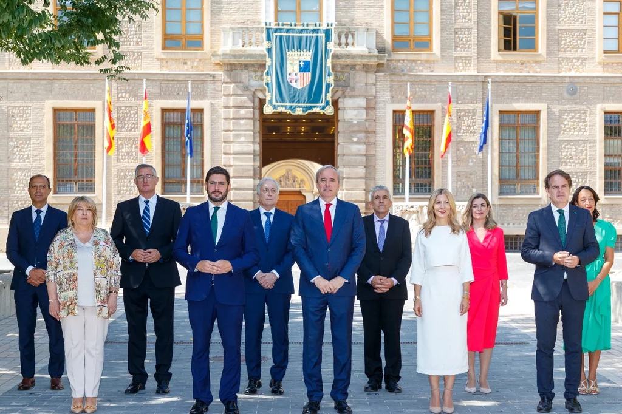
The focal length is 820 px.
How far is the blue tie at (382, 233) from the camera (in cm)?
799.6
